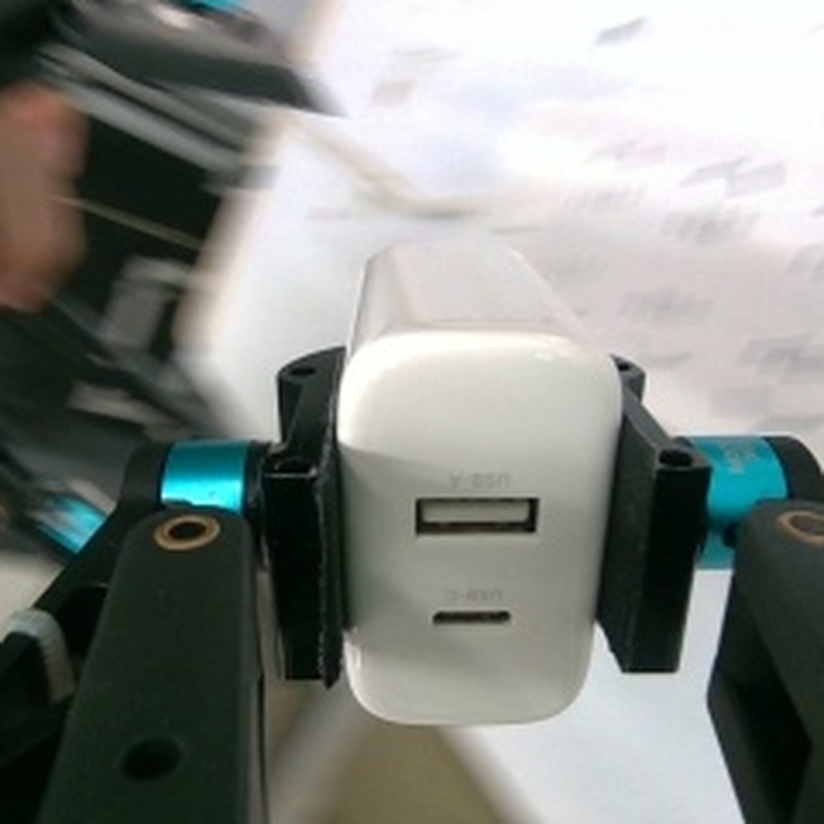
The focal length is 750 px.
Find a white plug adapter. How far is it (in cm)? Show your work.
Location: (478, 406)
Opposite edges: (341, 484), (609, 484)
Apparent span = 609 - 341 = 268 px
Real span ≈ 3.1 cm
Distance = focal length · real span / apparent span = 750 · 3.1 / 268 = 8.7 cm
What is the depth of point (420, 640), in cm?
9.4
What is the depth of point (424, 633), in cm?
9.3
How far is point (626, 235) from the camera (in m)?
0.222
